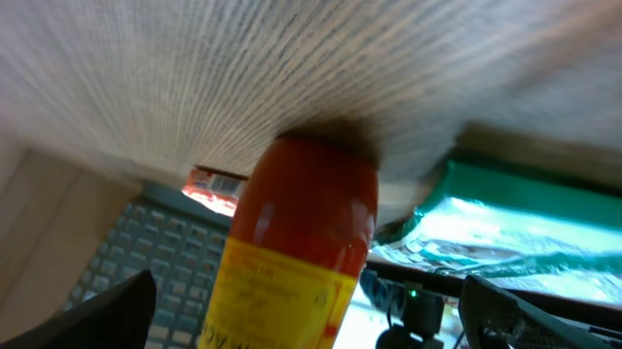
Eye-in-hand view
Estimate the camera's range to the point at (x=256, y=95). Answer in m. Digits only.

0.11

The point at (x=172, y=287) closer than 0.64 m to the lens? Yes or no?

Yes.

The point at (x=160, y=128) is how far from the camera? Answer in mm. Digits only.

195

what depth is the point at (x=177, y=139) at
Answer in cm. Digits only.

21

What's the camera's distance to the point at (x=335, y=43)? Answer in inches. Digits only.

3

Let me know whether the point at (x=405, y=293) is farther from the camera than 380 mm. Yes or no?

Yes.

